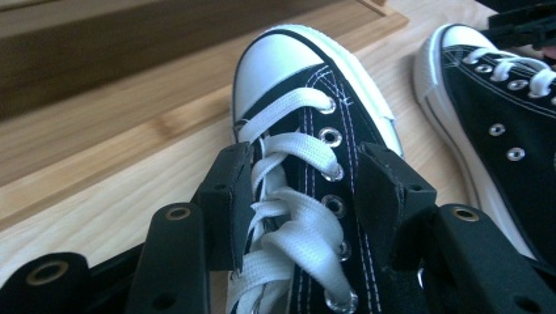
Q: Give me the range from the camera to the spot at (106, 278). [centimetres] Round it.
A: 6
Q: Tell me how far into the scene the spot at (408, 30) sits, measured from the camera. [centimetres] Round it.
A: 34
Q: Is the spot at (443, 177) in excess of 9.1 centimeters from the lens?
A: yes
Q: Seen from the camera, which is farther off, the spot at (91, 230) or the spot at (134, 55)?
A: spot at (134, 55)
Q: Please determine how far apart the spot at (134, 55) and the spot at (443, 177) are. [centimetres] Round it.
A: 27
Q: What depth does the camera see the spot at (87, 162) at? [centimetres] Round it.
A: 17
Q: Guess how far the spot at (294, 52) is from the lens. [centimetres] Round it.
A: 16
